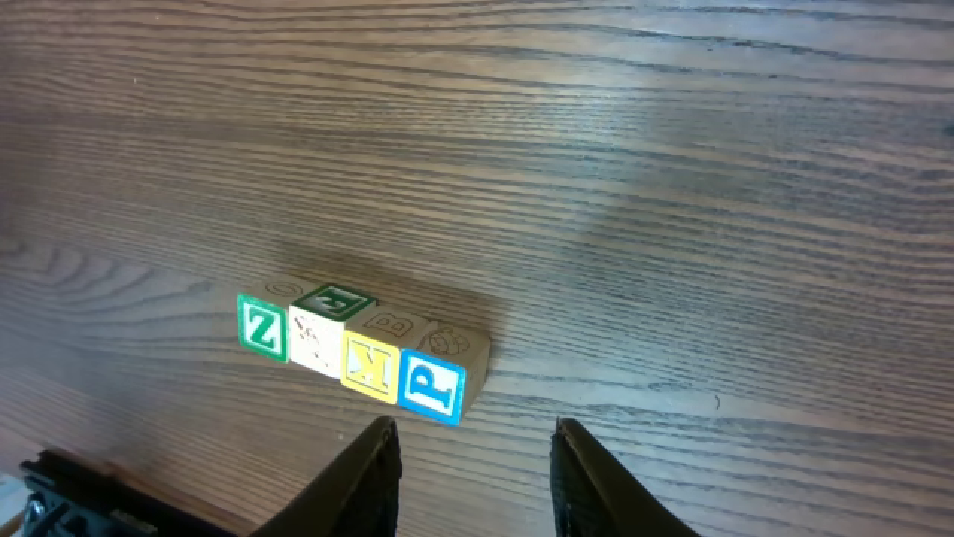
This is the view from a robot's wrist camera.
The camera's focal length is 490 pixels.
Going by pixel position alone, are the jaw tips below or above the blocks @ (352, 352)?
below
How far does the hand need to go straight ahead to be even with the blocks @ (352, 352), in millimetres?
107 mm
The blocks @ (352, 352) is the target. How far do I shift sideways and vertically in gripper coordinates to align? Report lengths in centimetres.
5.4 cm to the left, 5.3 cm down
